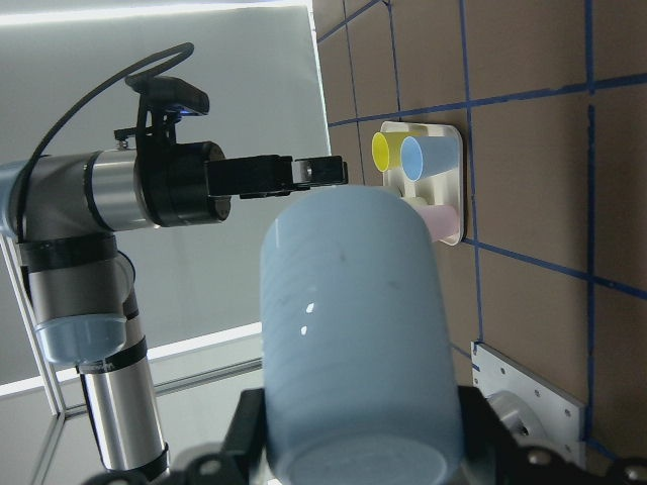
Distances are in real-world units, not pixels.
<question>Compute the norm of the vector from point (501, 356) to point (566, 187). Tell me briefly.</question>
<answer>About 338 mm, straight-line.</answer>
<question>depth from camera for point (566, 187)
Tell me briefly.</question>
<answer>I'd say 615 mm.</answer>
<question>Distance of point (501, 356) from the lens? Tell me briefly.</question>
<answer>That's 818 mm.</answer>
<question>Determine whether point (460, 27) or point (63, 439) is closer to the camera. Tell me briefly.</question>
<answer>Point (460, 27) is the nearer one.</answer>
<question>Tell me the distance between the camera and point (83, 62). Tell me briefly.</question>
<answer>Roughly 1619 mm from the viewpoint.</answer>
